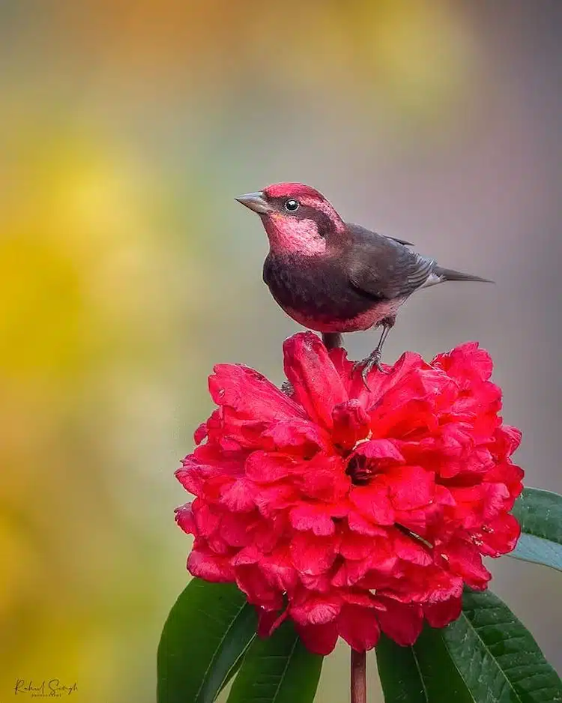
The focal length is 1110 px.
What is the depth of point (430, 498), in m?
0.47
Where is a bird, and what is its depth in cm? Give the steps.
Pixel: (339, 267)
Edges: (235, 198), (399, 306)
Span in pixels = sqrt((399 - 235)**2 + (306 - 198)**2) = 196 px
Physical span ~ 10.1 cm
Depth = focal length * physical span / span in pixels = 1110 * 10.1 / 196 = 57.2 cm
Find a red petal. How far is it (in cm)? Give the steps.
Pixel: (313, 376)
Edges: (296, 334), (331, 426)
Span in pixels = sqrt((331 - 296)**2 + (426 - 334)**2) = 98 px
Physical span ~ 4.6 cm
Depth = focal length * physical span / span in pixels = 1110 * 4.6 / 98 = 52.1 cm
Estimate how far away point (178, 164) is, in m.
0.85
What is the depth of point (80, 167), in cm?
83.1
